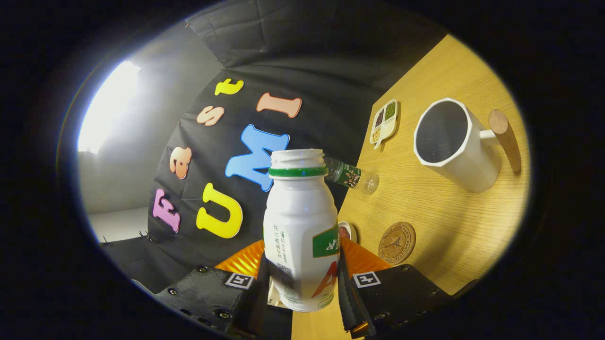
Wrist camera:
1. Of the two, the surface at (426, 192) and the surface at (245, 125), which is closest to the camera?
surface at (426, 192)
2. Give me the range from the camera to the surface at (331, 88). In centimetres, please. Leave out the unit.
86.0
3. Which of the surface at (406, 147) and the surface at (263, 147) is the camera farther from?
surface at (263, 147)
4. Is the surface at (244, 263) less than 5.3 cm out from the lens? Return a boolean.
False
